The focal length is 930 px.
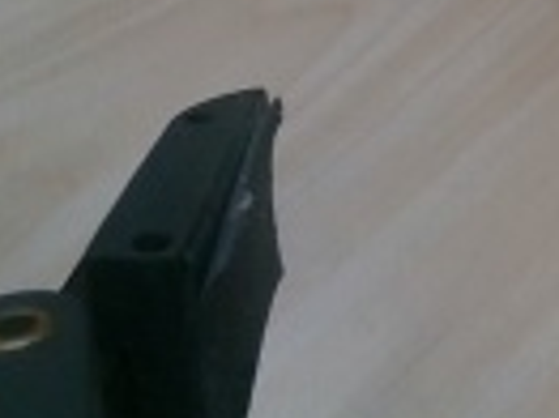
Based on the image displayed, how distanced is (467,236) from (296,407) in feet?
0.174

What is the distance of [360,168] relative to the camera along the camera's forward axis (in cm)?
20.5

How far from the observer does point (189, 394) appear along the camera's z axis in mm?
76

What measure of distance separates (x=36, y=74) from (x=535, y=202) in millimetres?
114

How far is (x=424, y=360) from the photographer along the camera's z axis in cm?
18.3

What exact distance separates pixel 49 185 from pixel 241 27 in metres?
0.061

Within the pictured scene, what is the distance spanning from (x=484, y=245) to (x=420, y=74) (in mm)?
48

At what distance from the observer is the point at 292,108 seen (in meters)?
0.211

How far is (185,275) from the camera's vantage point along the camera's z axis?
0.240 ft

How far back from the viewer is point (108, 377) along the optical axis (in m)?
0.076

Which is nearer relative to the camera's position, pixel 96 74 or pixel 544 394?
pixel 544 394

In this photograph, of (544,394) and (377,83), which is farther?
(377,83)

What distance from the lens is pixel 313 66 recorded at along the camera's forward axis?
0.219 metres

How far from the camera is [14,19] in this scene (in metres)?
0.215

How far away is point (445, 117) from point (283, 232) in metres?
0.051

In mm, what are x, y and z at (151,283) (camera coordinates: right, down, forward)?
(-10, 6, 74)

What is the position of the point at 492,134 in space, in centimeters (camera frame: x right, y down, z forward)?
(5.1, -1.8, 21.4)

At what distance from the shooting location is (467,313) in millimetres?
189

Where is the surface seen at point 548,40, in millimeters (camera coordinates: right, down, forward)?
(71, -44, 233)

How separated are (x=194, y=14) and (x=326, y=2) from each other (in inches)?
1.33
